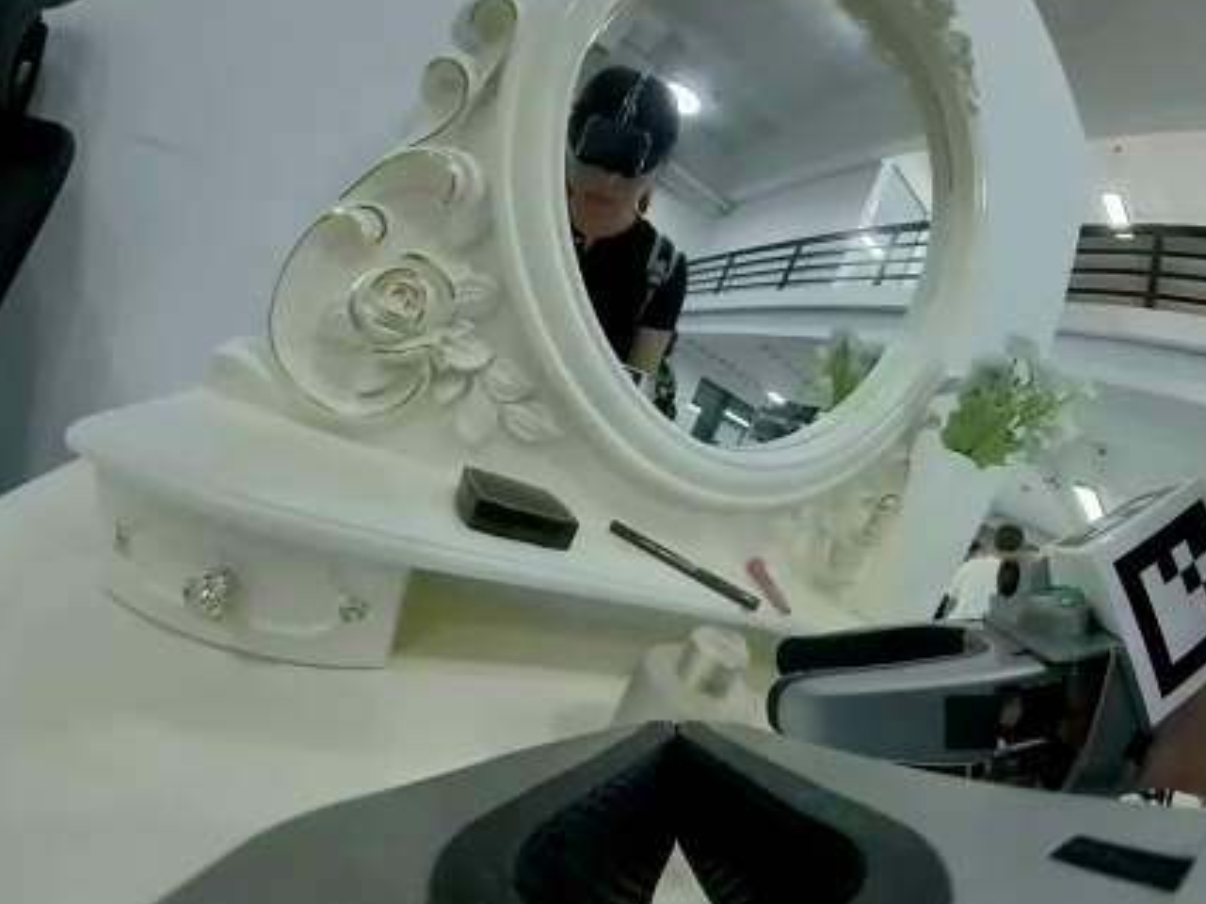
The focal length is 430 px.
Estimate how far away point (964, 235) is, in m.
0.406
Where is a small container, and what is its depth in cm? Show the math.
Position in the image: (690, 679)
Opposite edges: (634, 677), (741, 672)
Apparent size = √((741 − 634)² + (677 − 672)²) = 107 px
Real size ≈ 5.2 cm
Distance from the camera = focal length × real size ÷ apparent size = 430 × 5.2 ÷ 107 = 20.9 cm
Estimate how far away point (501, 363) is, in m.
0.276
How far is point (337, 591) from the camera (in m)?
0.172
